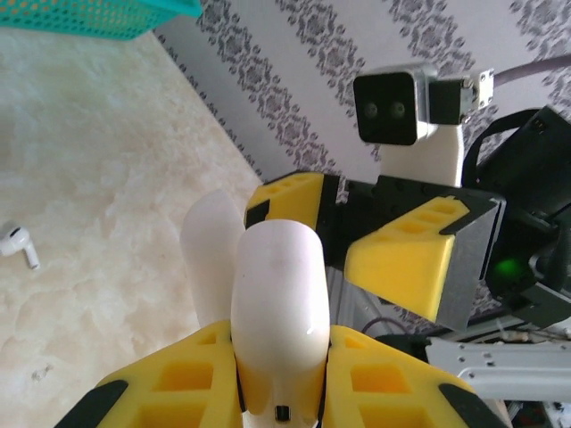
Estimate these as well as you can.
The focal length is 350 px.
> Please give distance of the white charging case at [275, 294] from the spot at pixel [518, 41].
Approximately 620 millimeters
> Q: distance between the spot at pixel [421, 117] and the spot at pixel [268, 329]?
Approximately 163 millimeters
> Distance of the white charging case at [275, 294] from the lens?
Approximately 68 millimeters
